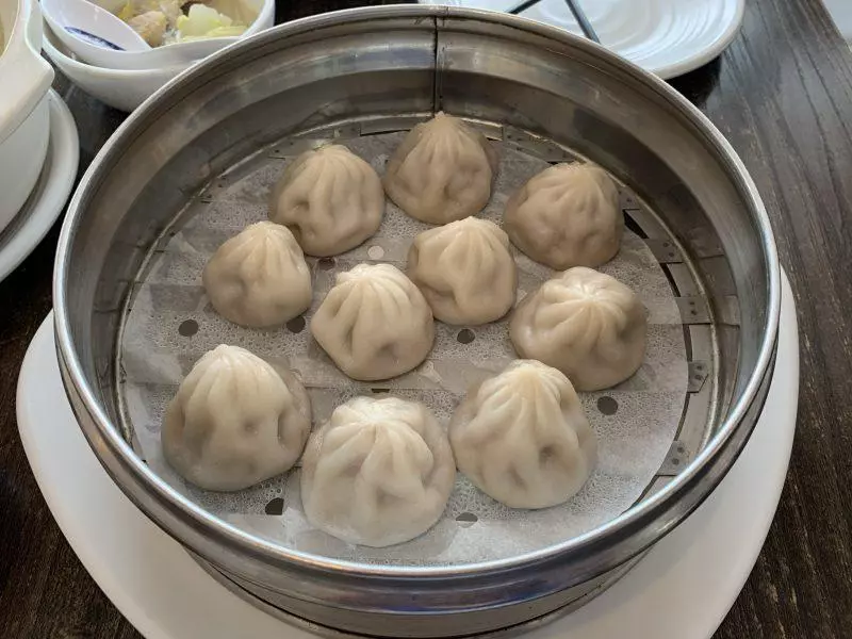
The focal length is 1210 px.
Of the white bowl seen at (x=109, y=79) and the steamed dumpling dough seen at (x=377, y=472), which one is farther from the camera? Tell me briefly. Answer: The white bowl, by depth.
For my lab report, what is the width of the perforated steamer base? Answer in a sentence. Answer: I'd put it at 0.230 metres.
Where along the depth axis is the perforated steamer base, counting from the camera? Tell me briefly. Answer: About 0.475 metres.
